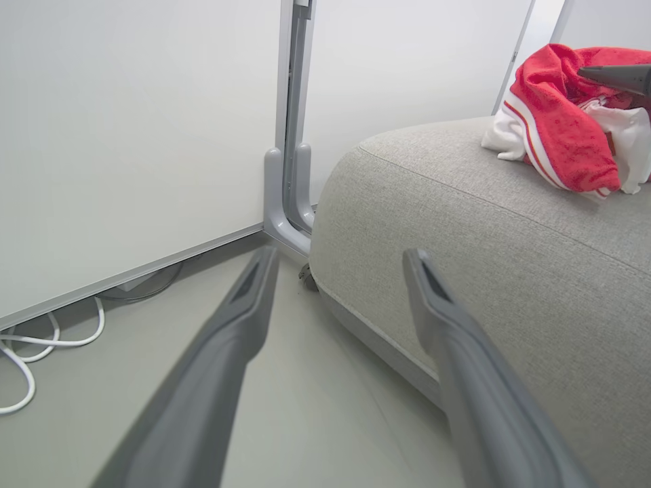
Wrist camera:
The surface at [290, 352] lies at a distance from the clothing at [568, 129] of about 19 inches.
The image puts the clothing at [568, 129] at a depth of 11 inches.
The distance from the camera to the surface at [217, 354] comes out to 3 inches.
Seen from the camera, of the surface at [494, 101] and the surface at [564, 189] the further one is the surface at [494, 101].
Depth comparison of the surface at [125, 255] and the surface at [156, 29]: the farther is the surface at [125, 255].
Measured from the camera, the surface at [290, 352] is 22 inches away.
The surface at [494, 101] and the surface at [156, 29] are 51 inches apart.
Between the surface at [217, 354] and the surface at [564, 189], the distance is 14 inches.
